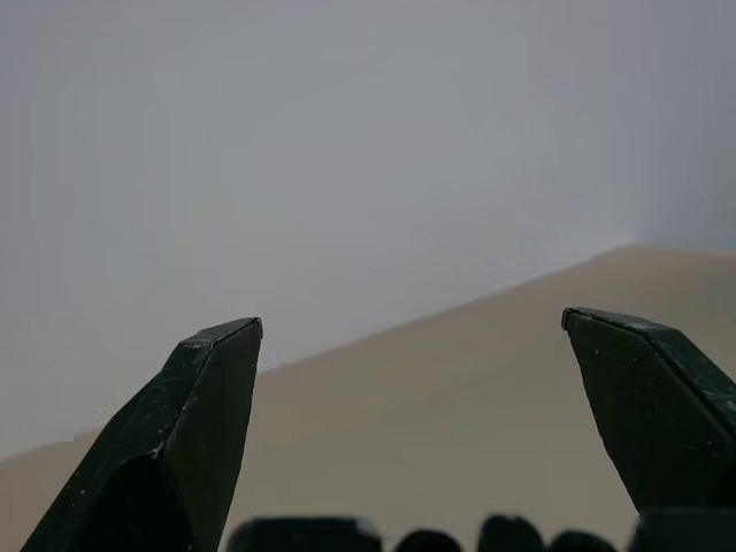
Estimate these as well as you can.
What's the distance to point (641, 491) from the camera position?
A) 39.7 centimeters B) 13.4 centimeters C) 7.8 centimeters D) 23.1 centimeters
C
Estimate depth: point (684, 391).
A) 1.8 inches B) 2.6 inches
B
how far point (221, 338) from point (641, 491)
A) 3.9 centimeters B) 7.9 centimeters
B
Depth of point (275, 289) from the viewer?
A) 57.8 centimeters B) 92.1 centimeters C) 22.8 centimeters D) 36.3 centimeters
A
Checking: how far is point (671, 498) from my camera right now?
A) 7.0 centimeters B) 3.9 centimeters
A
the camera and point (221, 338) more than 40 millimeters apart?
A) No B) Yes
B
